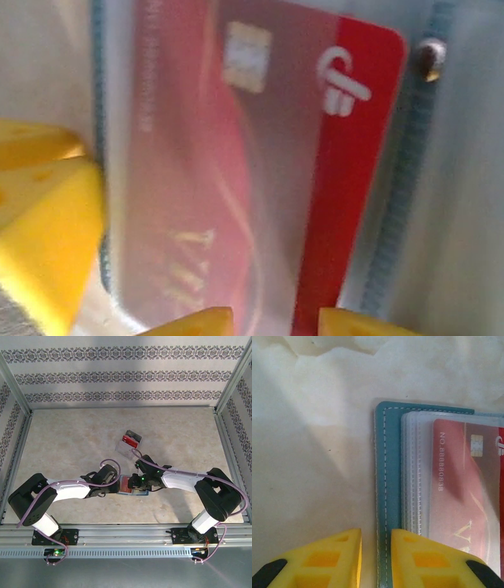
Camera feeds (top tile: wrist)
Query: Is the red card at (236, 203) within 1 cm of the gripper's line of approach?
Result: no
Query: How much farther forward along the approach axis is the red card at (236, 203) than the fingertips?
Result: 0.014 m
